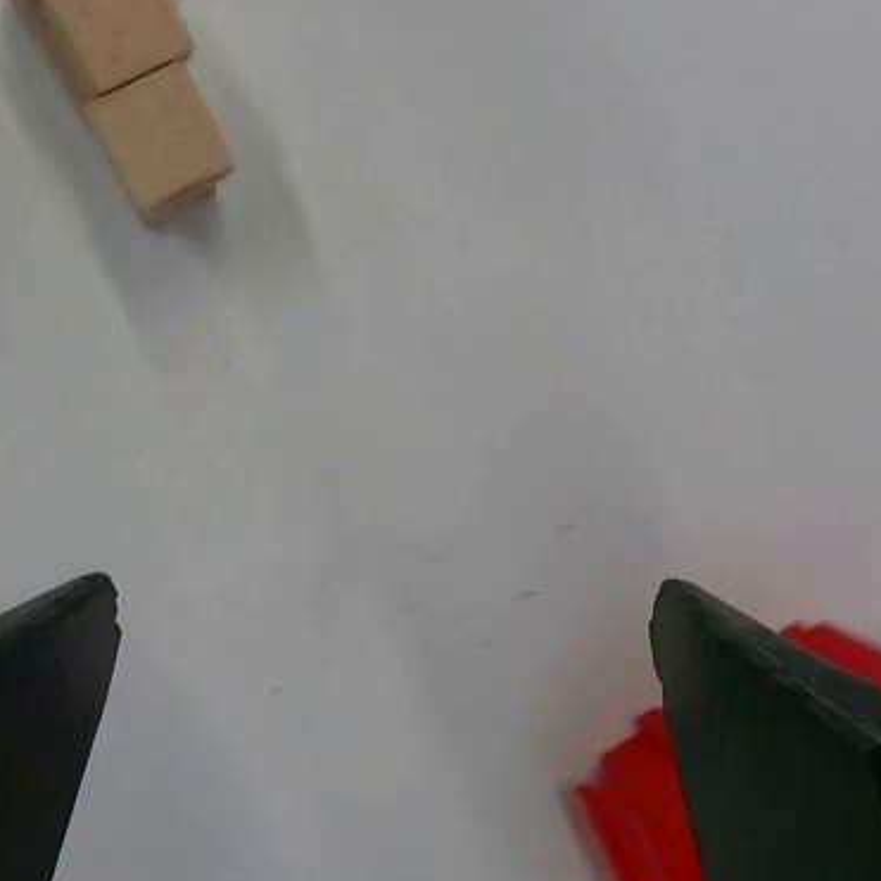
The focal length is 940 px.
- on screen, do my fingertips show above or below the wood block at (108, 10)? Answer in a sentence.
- The fingertips appear below the wood block at (108, 10) in the photo.
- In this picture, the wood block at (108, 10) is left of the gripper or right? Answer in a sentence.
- From the hand's current position, the wood block at (108, 10) is to the left.
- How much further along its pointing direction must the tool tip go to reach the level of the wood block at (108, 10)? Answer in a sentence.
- Counting only the direction the gripper points, the wood block at (108, 10) is ahead of the jaw tips by 172 mm.
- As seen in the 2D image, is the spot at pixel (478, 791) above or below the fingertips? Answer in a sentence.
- In the 2D image, the spot at pixel (478, 791) is below the fingertips.
